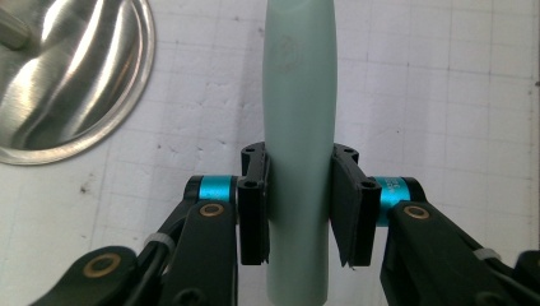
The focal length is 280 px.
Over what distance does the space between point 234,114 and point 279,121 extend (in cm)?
9.3

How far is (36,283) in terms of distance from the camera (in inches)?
6.36

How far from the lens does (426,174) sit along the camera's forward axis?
0.157 metres

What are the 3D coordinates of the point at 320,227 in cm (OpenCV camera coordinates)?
(1.6, 2.4, 8.8)

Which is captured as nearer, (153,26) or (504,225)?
(504,225)

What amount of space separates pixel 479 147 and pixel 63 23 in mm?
261

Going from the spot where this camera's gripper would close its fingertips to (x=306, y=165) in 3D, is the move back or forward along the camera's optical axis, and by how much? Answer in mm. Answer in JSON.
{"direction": "back", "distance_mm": 33}

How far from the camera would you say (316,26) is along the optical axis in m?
0.073

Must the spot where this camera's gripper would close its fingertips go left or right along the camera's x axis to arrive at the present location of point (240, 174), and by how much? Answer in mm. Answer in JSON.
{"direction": "left", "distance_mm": 27}

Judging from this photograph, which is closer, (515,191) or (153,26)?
(515,191)

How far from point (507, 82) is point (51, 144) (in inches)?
10.79

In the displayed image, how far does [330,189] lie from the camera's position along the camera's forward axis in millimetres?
88

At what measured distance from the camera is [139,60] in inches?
6.74

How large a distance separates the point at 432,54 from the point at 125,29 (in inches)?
7.48

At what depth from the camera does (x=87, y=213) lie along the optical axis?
0.165m

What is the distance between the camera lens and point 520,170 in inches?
6.11

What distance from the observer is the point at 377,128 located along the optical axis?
16.2cm

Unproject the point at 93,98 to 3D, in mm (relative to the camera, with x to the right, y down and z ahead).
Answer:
(-108, -33, 167)

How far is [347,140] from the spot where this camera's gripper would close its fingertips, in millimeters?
61

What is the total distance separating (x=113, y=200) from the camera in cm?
16.5

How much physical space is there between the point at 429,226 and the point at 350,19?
0.148 metres

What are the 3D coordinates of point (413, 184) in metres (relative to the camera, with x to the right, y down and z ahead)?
(0.039, 0.009, 0.076)

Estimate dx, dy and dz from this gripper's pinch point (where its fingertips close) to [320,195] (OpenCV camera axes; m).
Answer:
(0.006, 0.006, -0.029)

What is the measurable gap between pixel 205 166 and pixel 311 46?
0.110 metres
